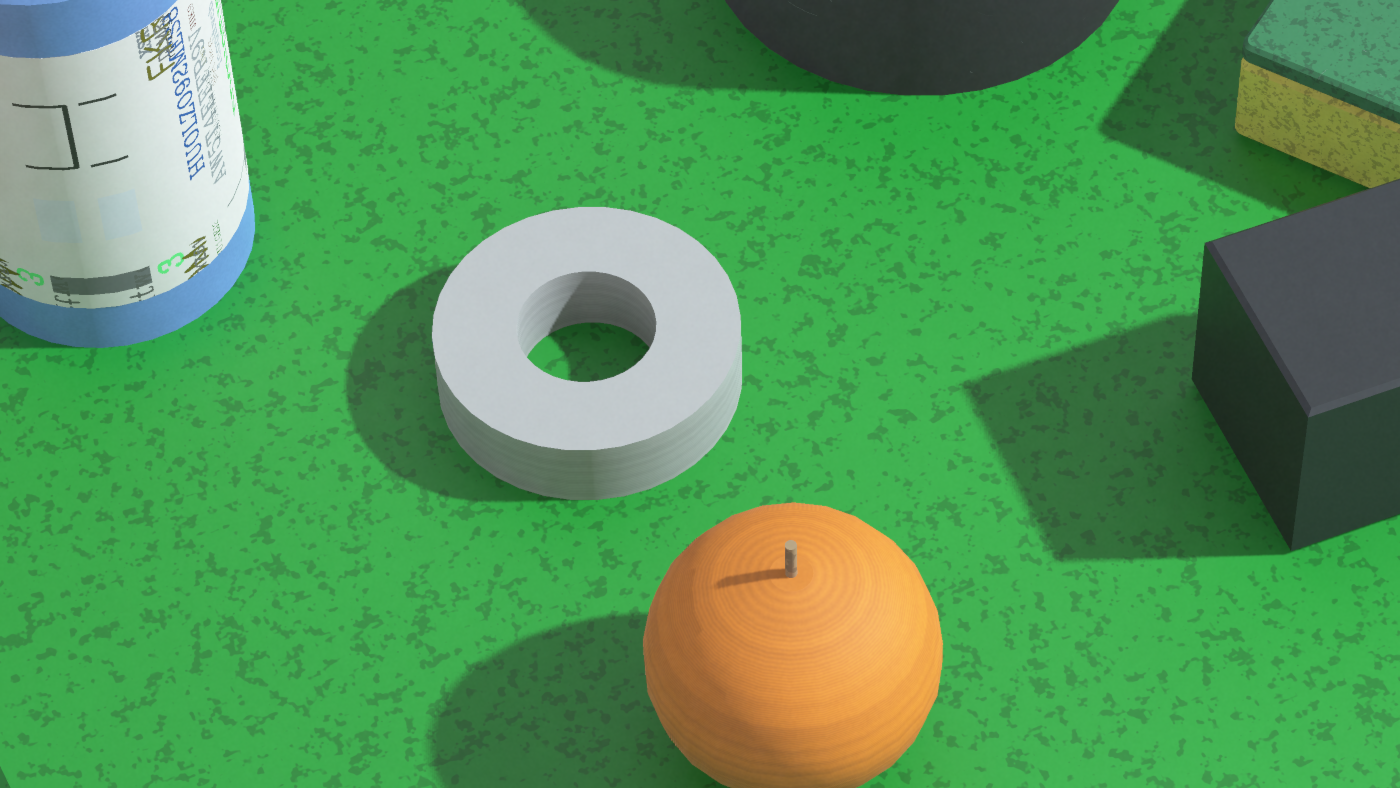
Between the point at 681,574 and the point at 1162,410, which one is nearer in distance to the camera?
the point at 681,574

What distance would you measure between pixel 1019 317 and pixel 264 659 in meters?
0.20

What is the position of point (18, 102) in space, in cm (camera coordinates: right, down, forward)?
(-14.9, -6.4, 102.1)

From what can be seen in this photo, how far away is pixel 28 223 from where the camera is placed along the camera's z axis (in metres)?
1.06

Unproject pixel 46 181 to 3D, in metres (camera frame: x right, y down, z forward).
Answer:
(-0.146, -0.047, 1.042)

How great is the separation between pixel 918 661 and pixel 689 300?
0.13m

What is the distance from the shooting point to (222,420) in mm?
1076

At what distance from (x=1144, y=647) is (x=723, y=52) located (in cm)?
19.9

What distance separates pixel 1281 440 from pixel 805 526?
0.12 meters

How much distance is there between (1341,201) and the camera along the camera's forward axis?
1039 millimetres

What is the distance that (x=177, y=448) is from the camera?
107.2 centimetres

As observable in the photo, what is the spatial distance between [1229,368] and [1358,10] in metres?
0.11

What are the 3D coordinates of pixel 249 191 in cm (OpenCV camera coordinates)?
(-10.6, -4.8, 110.1)

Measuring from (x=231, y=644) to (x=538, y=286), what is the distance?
110 millimetres

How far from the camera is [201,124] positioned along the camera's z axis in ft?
3.45

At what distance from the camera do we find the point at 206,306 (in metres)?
1.09

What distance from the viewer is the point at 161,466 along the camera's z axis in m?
1.07

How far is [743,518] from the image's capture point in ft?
3.25

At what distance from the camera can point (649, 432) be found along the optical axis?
3.435 feet

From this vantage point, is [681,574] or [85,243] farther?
[85,243]
